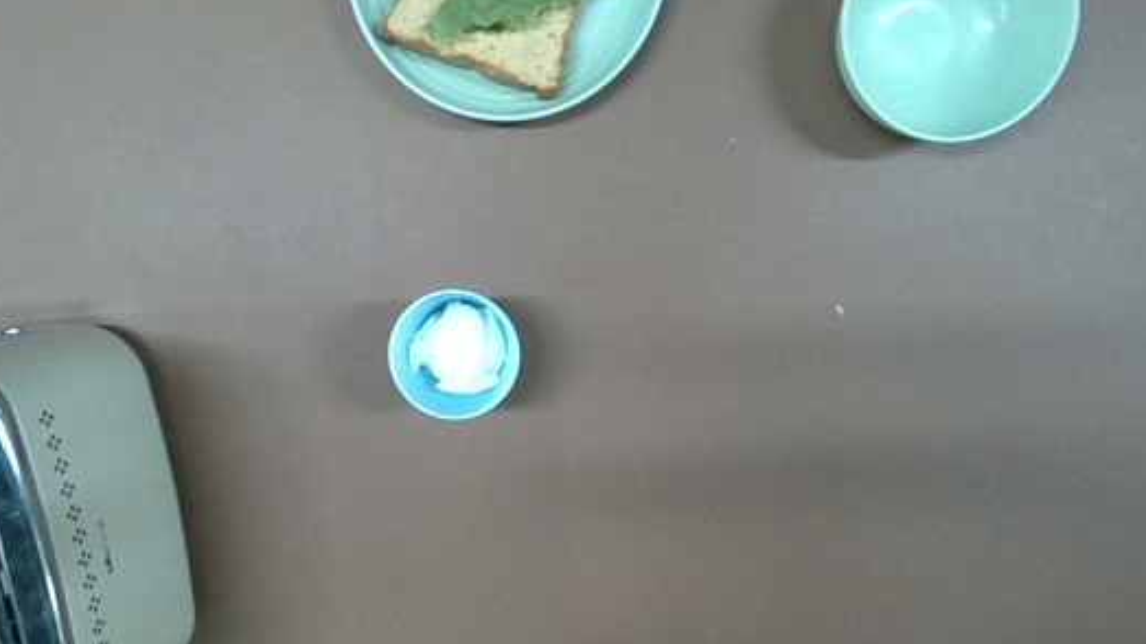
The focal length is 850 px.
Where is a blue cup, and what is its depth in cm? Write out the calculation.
Pixel: (452, 351)
Edges: (388, 354), (520, 354)
Span in the image = 520 - 388 = 132 px
True span ≈ 8.1 cm
Distance = focal length × true span / span in the image = 850 × 8.1 / 132 = 52.2 cm
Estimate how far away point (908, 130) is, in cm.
50.3
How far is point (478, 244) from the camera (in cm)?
57.0
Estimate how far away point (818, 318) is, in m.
0.57
